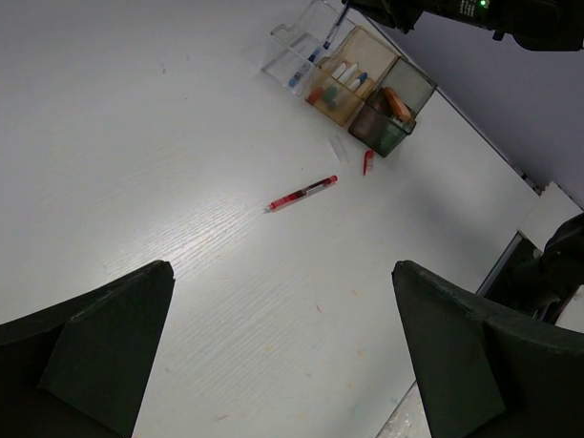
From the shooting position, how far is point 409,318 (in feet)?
0.430

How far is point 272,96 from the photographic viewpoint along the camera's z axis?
55.1cm

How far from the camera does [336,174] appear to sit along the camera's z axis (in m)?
0.526

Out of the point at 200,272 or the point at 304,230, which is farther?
the point at 304,230

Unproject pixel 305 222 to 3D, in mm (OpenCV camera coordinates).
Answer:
(18, 5, 469)

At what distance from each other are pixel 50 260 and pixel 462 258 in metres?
0.512

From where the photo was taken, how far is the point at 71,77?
44.3 centimetres

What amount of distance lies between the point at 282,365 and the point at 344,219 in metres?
0.204

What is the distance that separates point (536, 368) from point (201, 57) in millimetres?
566

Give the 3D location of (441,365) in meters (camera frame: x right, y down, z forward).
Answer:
(0.042, 0.041, 0.102)

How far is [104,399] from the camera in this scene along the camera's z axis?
99 mm

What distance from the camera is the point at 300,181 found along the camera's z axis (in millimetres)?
496

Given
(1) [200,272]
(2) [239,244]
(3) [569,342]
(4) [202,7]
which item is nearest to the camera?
(3) [569,342]

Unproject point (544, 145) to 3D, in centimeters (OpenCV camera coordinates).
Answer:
(47.7, -13.9, 69.6)

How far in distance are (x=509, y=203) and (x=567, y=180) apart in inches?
6.39

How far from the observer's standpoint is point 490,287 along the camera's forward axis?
1.736 ft

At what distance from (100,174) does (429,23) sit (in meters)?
0.669

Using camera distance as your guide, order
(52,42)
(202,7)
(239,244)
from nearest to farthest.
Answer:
(239,244) → (52,42) → (202,7)

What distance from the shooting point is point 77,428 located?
0.087 m

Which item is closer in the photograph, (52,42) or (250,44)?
(52,42)

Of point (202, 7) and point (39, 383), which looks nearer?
point (39, 383)

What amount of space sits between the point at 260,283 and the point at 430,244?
264 mm

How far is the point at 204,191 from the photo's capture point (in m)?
0.437
